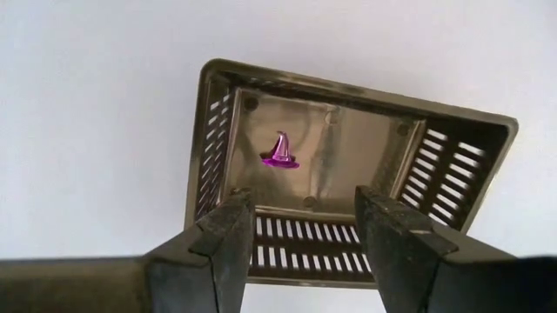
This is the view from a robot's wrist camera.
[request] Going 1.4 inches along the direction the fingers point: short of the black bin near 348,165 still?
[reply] yes
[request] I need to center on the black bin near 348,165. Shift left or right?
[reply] right
